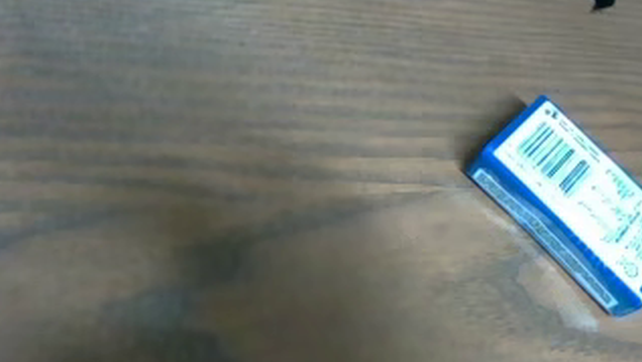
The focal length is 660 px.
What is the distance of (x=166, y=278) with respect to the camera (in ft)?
0.667

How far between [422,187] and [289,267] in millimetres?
56

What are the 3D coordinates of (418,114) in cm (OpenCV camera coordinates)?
(3.7, -2.5, 24.4)

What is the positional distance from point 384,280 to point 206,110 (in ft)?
0.268

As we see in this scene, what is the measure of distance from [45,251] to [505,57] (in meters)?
0.180

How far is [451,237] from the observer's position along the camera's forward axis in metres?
0.224

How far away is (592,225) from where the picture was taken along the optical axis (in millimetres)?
211

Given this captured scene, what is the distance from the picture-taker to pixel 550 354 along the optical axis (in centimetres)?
21.2

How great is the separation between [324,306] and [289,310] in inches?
0.42

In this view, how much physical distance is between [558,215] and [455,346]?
0.183 feet

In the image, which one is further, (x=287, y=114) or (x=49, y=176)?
(x=287, y=114)

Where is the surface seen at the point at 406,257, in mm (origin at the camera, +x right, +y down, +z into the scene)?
(29, 26, 219)

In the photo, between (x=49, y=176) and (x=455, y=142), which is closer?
(x=49, y=176)

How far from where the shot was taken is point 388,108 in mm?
243

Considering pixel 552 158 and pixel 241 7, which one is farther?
pixel 241 7

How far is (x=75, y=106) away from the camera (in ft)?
0.728

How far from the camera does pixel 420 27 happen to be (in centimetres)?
26.2

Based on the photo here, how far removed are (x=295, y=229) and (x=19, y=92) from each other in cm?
9.4

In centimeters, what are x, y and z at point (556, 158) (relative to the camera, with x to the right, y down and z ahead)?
(8.1, -0.8, 21.9)

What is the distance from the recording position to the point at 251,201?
0.218 meters

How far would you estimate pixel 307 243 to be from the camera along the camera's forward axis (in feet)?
0.706
